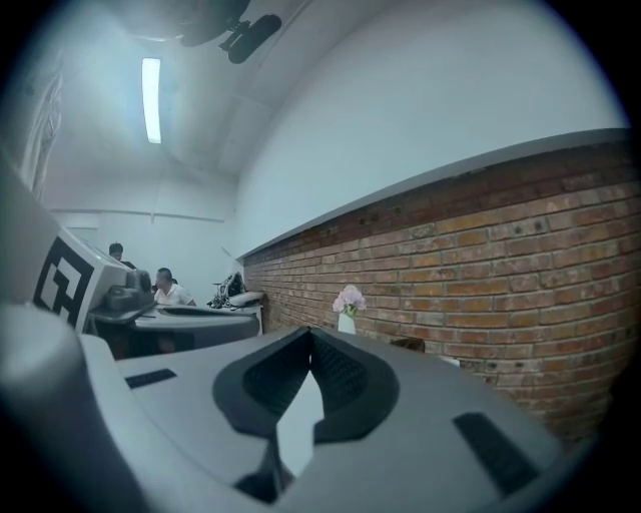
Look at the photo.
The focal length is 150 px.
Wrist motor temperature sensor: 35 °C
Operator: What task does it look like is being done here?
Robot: No clear task is visible; the gripper is just facing a white vase of flowers by the wall.
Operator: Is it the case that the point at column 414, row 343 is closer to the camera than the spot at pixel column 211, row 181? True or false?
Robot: True
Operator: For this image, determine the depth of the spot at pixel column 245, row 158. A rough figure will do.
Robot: The picture puts the spot at pixel column 245, row 158 at a depth of 2.2 m.
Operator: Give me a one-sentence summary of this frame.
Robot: A fisheye view over a gripper's dark fingertips shows a room with a brick wall, pink flowers in a white vase, and two people in the background on the left.
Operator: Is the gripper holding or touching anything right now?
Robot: It doesn't appear to be holding anything; only its own dark fingers are visible.
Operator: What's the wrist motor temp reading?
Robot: The wrist motor temperature reads 35 °C.
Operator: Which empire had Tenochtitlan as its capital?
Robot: The Aztec Empire
